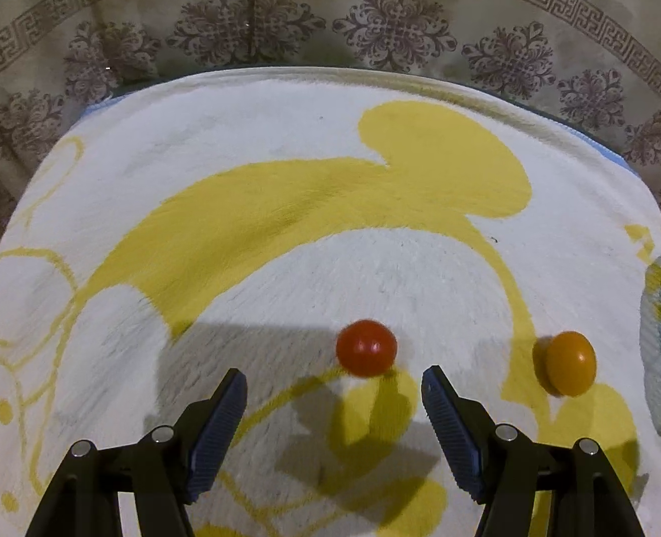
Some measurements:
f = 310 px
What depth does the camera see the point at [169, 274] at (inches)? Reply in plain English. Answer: The distance from the camera to the point at [169, 274] comes out to 6 inches.
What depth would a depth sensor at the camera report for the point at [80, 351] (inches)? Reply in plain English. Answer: Judging by eye, the point at [80, 351] is 5 inches from the camera.
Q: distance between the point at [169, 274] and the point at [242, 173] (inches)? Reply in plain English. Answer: The direct distance between the point at [169, 274] and the point at [242, 173] works out to 3 inches.
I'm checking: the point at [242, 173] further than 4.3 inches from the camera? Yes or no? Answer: yes
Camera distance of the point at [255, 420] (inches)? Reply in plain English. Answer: The point at [255, 420] has a depth from the camera of 5 inches.
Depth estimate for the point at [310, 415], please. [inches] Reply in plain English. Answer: The distance from the camera to the point at [310, 415] comes out to 5 inches.
